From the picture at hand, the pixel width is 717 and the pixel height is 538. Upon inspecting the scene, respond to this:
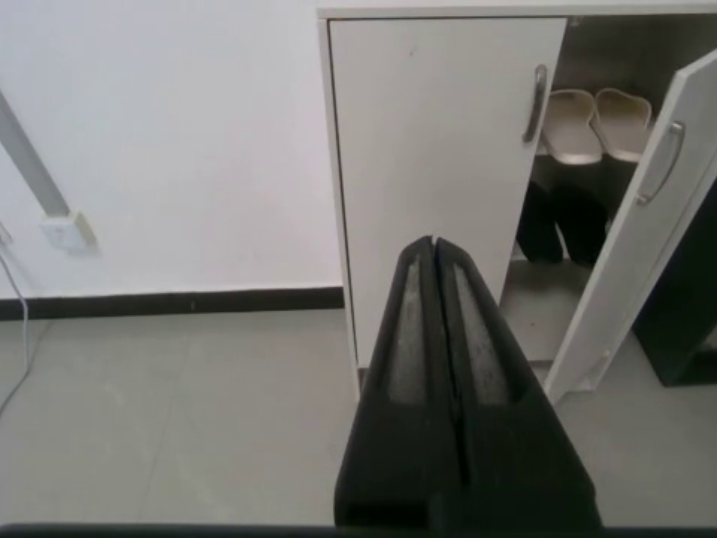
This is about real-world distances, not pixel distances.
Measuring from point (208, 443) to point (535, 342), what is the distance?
641 mm

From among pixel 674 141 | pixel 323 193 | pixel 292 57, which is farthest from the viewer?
pixel 323 193

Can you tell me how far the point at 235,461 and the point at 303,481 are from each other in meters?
0.134

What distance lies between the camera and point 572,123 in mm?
648

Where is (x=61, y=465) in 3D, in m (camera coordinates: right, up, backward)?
(-0.538, -0.357, -0.923)

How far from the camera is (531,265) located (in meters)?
1.021

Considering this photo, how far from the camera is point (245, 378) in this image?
3.352 feet

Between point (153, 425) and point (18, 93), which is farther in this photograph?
point (153, 425)

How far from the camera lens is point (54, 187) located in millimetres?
905

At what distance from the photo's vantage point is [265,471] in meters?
0.890

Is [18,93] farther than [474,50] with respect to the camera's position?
Yes

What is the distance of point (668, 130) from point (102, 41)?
0.748 metres

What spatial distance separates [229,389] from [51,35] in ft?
2.172

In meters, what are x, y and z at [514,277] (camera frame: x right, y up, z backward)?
(0.325, -0.016, -1.002)

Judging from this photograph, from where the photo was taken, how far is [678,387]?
3.159 ft

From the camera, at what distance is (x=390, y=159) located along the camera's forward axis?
1.826 feet

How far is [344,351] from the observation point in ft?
3.429

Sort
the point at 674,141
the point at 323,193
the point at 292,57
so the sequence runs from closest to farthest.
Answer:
the point at 674,141, the point at 292,57, the point at 323,193

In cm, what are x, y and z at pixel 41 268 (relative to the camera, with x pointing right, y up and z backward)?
(-64.8, 0.2, -104.9)

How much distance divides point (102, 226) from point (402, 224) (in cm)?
64.2

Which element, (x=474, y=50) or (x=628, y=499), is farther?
(x=628, y=499)

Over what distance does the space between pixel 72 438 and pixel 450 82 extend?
93.4 centimetres

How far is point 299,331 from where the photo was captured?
1093mm
